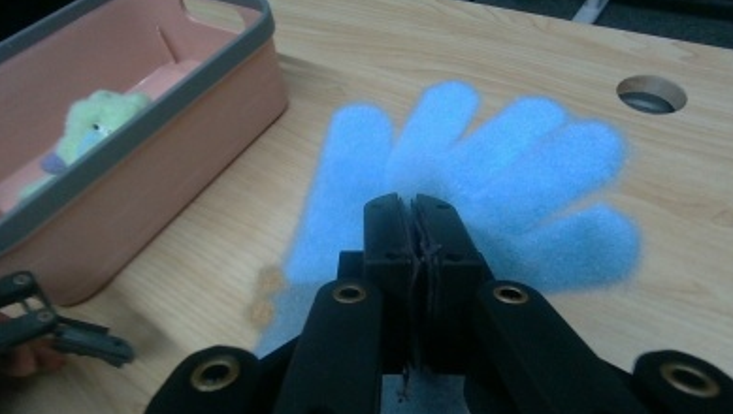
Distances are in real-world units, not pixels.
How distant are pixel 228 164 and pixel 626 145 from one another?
308mm

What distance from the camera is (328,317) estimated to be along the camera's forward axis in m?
0.067

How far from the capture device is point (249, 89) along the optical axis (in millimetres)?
318

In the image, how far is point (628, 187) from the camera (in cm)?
28.0

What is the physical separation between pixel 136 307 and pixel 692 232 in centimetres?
35.8

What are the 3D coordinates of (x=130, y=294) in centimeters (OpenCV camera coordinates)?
(-15.9, 5.9, 27.4)

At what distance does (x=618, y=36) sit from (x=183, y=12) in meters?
0.411

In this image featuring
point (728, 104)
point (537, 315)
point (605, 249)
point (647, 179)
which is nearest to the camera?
point (537, 315)

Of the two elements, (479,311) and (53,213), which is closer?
(479,311)

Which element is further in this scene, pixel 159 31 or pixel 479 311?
pixel 159 31

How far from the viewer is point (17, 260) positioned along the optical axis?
0.732ft

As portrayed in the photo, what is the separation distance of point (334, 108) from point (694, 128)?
0.924 ft

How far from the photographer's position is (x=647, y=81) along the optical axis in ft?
1.121

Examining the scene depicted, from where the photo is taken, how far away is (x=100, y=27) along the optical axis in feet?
1.235

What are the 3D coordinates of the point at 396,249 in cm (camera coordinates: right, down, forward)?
(0.6, 0.9, 8.4)

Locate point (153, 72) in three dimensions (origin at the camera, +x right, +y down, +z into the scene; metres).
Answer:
(-0.224, -0.142, 0.429)

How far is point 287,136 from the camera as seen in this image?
1.151ft

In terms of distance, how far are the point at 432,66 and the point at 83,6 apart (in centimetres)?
31.8

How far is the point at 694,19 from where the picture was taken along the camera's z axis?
1401 mm

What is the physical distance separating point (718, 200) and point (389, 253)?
290mm

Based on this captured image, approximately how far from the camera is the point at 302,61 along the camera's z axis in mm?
417

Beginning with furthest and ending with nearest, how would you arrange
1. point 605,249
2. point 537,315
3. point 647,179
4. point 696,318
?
point 647,179 > point 605,249 > point 696,318 > point 537,315

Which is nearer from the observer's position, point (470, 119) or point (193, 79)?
point (193, 79)
